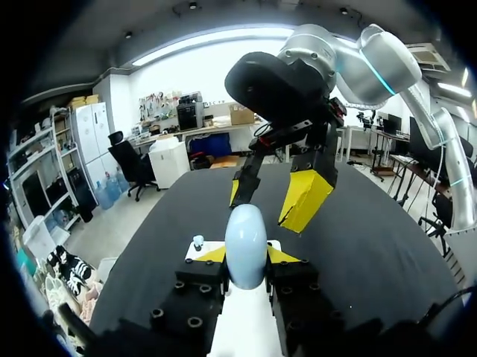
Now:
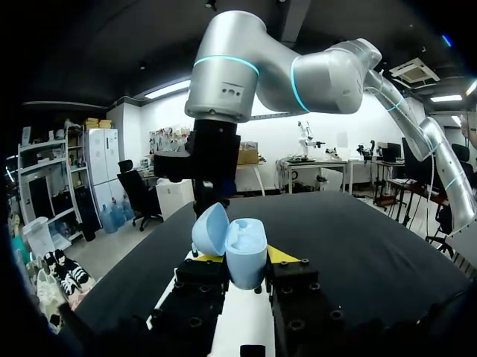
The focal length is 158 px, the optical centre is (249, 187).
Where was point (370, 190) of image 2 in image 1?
[368, 158]
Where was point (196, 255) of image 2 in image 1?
[198, 248]
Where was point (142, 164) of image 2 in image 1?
[133, 132]
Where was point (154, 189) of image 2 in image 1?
[147, 156]
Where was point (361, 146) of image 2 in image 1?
[361, 113]
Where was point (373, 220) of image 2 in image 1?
[381, 204]
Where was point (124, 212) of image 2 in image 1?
[119, 184]
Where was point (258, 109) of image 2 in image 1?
hidden
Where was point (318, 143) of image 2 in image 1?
hidden
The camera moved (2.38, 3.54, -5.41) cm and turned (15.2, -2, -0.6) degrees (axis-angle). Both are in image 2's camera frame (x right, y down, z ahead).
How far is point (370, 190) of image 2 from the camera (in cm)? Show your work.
Same point in image 1: (368, 158)
Lens distortion: too large to triangulate
Depth by eye ≈ 284.6 cm
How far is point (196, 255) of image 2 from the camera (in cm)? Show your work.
Same point in image 1: (198, 248)
Lens distortion: too large to triangulate
Depth by eye ≈ 26.7 cm
